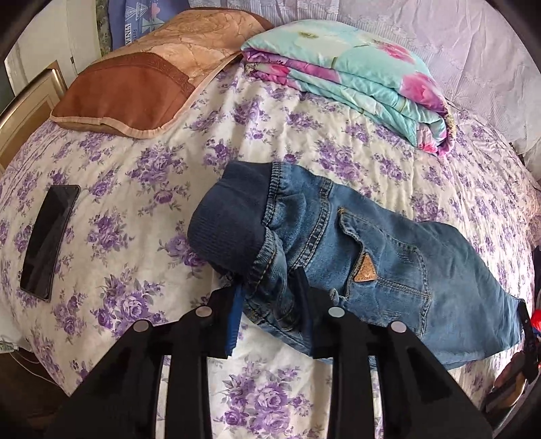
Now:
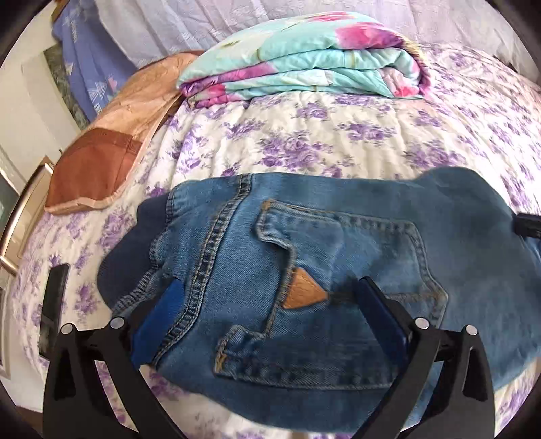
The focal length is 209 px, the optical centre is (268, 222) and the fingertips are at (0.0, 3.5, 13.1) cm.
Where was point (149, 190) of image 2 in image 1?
[214, 143]
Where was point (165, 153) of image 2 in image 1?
[228, 112]
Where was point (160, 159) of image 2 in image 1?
[225, 117]
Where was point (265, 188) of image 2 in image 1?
[338, 198]
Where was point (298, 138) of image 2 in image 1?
[346, 153]
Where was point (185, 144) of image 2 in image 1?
[253, 113]
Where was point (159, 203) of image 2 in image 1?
[257, 173]
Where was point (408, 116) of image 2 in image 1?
[421, 168]
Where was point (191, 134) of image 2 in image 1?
[257, 105]
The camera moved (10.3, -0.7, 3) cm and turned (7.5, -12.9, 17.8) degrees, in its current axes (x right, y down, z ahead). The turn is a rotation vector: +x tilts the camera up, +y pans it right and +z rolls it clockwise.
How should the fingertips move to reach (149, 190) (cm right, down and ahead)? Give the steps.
Same point in image 1: (214, 143)
Lens distortion: too large to triangulate
Depth ≈ 20.0 cm
Right of the camera ≈ -13.1 cm
Down from the camera ≈ -3.5 cm
From the fingertips = (right, down, depth) − fingertips = (-13.1, -3.5, 20.0) − (0.0, 3.5, 13.1) = (-13.1, -7.0, 6.9) cm
Between the fingers? no
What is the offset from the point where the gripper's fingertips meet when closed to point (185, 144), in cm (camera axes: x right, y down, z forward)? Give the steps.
Same point in image 1: (253, 113)
Lens distortion: noticeable, but triangulation still works here
Corrected for the turn = (253, 113) rotated by (-7.5, 12.9, -17.8) degrees = (272, 148)
Shift in x = 272 − 185 = 87 px
Pixels from centre = 272 − 268 = 4 px
Depth = (focal length × move right − pixels from centre × move ahead) ÷ shift = (209 × 10.3 − 4 × 3) ÷ 87 = (2152.7 − 12) ÷ 87 = 2140.7 ÷ 87 = 24.6 cm
Right of the camera ≈ -11.0 cm
Down from the camera ≈ -10.3 cm
From the fingertips = (right, down, depth) − fingertips = (-11.0, -10.3, 24.6) − (0.0, 3.5, 13.1) = (-11.0, -13.8, 11.5) cm
Between the fingers? no
